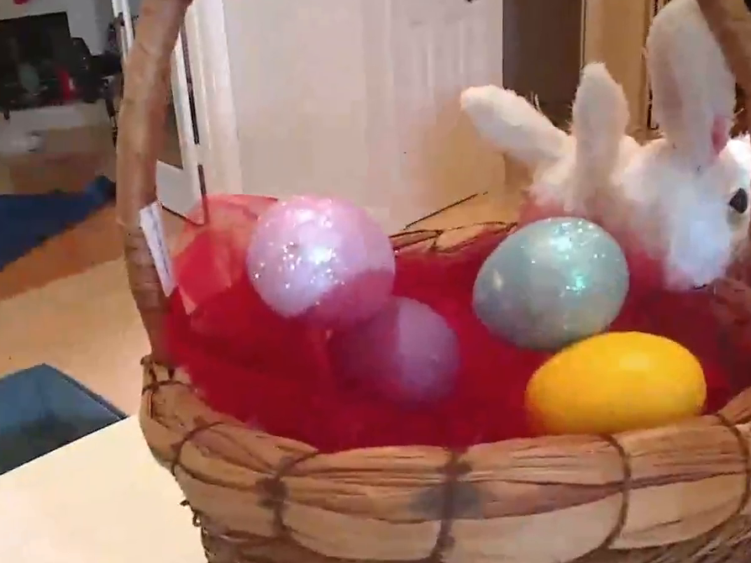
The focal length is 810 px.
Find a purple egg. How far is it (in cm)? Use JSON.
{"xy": [399, 355], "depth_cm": 25.9}
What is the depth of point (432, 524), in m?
0.197
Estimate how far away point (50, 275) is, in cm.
328.2
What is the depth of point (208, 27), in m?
3.290
